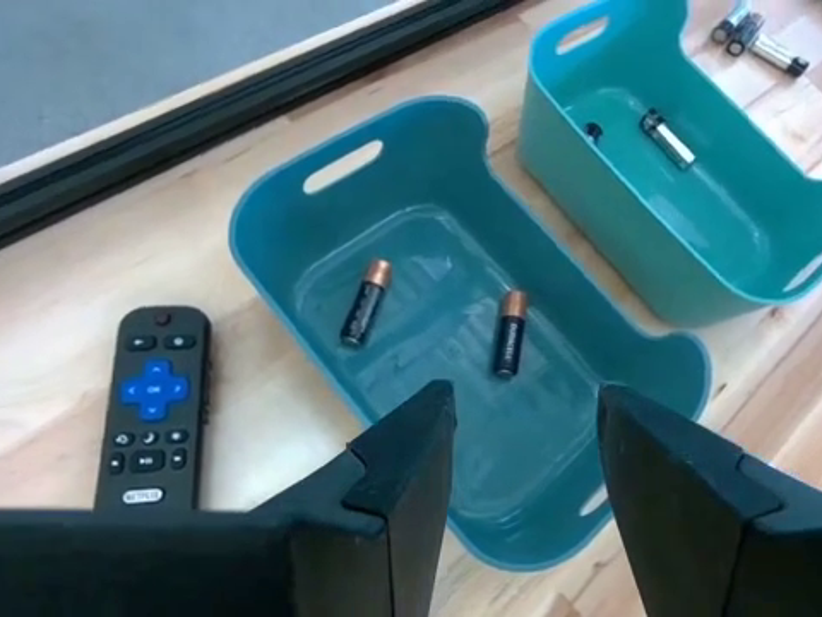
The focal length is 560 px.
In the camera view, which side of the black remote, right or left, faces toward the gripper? right
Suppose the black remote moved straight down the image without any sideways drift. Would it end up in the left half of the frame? yes
